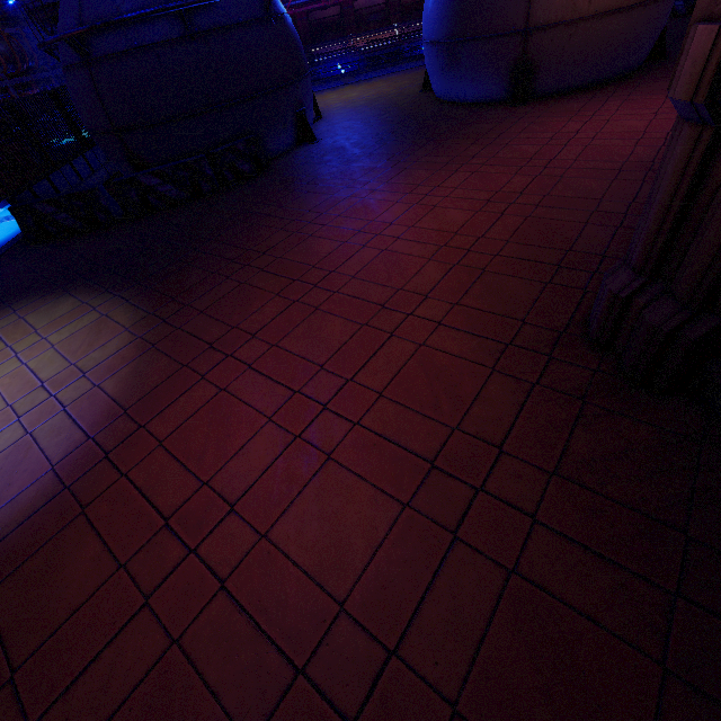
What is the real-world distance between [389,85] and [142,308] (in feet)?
57.8

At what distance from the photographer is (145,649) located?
2635 millimetres

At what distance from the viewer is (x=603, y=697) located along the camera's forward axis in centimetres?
207

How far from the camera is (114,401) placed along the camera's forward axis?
463 centimetres

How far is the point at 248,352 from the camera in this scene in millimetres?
4867

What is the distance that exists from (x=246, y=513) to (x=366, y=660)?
1506mm

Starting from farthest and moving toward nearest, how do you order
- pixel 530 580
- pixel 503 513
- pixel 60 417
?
1. pixel 60 417
2. pixel 503 513
3. pixel 530 580

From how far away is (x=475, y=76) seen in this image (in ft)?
37.4

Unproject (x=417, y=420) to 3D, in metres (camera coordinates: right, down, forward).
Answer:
(0.57, 0.61, 3.62)

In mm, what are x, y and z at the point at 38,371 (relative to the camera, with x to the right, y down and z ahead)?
(-4841, 161, 5426)

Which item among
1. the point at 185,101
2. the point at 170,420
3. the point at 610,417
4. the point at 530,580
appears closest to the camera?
the point at 530,580

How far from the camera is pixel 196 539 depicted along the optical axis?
3.16 meters

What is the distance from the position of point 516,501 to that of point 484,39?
1329 centimetres

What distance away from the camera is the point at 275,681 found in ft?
7.80

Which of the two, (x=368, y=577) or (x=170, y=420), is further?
(x=170, y=420)

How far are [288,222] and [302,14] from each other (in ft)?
149

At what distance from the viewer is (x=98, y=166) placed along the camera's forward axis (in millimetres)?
13516

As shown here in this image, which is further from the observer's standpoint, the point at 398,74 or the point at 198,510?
the point at 398,74

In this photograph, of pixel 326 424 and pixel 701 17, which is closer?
pixel 701 17

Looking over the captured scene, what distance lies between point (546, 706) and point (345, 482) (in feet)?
6.32

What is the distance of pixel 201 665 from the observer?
2510mm

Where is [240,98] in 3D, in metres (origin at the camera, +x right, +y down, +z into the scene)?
(-3.36, -7.34, 10.10)

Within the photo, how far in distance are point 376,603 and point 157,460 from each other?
2.70 metres
